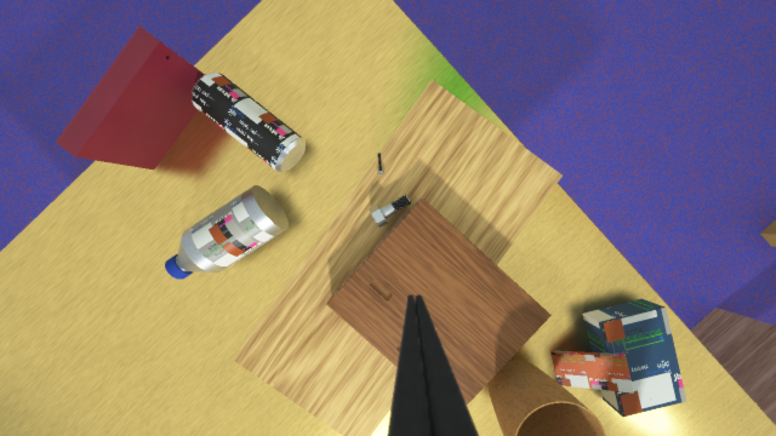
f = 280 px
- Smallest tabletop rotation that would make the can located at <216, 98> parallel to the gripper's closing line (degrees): 38°
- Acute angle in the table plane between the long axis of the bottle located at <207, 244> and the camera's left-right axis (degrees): 33°
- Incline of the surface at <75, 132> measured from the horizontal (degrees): 0°
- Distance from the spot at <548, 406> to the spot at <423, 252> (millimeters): 277 millimetres
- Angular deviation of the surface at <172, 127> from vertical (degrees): 0°
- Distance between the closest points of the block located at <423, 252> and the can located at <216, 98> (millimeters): 152 millimetres
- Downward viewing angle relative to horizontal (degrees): 88°
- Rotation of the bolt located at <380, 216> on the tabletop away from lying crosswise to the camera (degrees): 30°
